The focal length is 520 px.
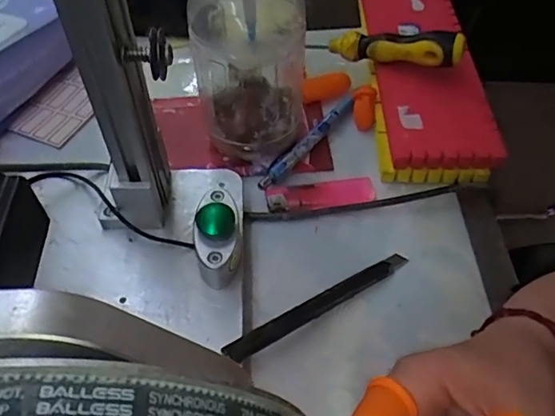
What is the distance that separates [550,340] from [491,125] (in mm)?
191

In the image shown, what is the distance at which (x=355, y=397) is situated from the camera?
0.986ft

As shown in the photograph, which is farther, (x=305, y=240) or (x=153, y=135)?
(x=305, y=240)

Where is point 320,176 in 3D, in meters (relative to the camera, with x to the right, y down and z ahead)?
(0.033, -0.024, 0.401)

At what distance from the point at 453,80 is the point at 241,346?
262 mm

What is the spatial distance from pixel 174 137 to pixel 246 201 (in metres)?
0.090

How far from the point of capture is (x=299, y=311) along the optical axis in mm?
314

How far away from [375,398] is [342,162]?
0.767ft

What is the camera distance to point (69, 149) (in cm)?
40.8

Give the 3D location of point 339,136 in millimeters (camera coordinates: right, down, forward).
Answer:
(50, -57, 421)

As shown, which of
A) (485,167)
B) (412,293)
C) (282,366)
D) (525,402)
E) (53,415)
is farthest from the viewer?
(485,167)

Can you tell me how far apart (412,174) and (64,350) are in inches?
12.93

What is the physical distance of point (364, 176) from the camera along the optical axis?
39.4 cm

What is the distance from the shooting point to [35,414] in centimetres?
9.6

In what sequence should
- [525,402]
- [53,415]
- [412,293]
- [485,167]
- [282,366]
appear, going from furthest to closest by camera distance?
[485,167], [412,293], [282,366], [525,402], [53,415]

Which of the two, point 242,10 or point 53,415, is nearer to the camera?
point 53,415

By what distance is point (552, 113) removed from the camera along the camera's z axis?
47.74 inches

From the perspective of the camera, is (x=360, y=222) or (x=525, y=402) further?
(x=360, y=222)

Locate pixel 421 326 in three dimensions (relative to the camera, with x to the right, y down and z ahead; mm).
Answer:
(92, 75, 333)

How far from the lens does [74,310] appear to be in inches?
4.17

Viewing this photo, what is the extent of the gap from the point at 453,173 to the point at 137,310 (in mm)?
242

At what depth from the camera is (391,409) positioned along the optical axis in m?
0.196

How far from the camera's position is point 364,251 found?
35.8 cm
